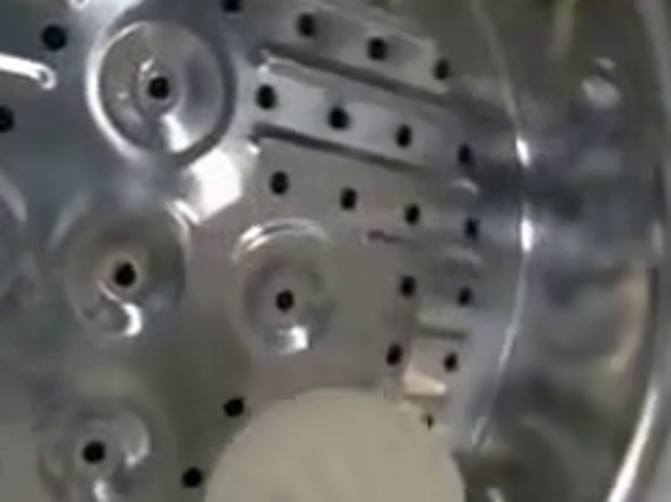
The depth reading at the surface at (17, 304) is 0.231 meters.
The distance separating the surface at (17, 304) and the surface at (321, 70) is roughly 0.108 meters.
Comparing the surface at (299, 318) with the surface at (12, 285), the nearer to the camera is the surface at (12, 285).
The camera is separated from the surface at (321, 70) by 0.268 meters.
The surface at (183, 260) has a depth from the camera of 0.253 meters.
